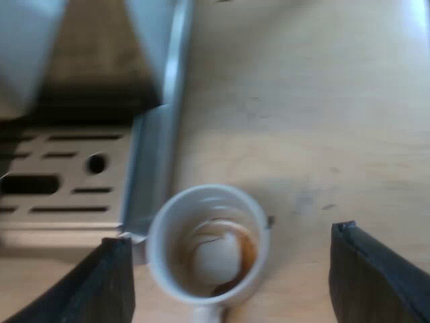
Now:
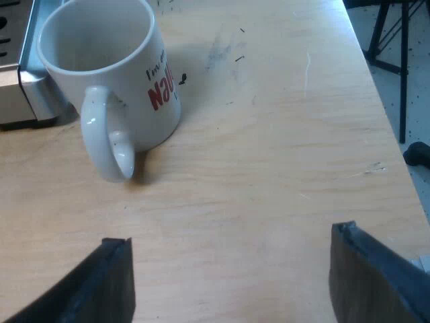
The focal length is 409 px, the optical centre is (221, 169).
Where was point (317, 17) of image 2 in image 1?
[414, 166]
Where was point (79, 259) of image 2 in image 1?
out of view
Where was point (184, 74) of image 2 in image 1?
[270, 216]
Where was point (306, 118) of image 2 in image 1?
hidden
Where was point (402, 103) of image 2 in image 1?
out of view
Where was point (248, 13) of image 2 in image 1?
[340, 147]
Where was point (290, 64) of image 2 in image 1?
[381, 224]
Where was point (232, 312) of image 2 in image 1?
out of view
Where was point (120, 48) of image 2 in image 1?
[217, 211]
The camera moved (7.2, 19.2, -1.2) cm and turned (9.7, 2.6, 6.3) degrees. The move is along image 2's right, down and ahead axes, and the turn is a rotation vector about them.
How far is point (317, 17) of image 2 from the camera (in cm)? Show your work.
Match in image 1: (414, 166)
Lens distortion: small
Without the rotation = (414, 166) rotated by (-9.7, -2.6, -6.3) degrees = (396, 215)
Parallax in y = 215 - 17 = 198 px
Pixels from centre = 215 - 169 = 46 px
Depth = (focal length * move down - pixels from centre * move ahead) / parallax = (409 * 19.2 - 46 * (-1.2)) / 198 = (7852.8 - (-55.2)) / 198 = 7908 / 198 = 39.9 cm
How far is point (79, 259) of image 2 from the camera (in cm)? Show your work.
Match in image 1: out of view, so can't triangulate
Depth by eye ≈ 29.9 cm
